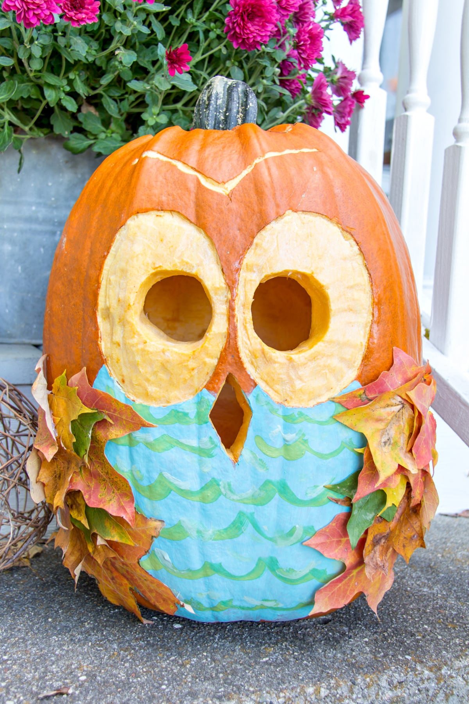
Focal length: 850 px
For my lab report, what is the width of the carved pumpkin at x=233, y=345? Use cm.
28.9 centimeters
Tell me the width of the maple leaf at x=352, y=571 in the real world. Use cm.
8.1 centimeters
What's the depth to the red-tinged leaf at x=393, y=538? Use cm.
69.6 centimeters
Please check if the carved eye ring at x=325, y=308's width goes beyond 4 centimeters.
yes
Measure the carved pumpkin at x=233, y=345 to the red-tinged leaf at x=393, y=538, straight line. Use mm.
211 millimeters
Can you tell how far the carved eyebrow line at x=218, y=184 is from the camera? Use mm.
654 millimeters
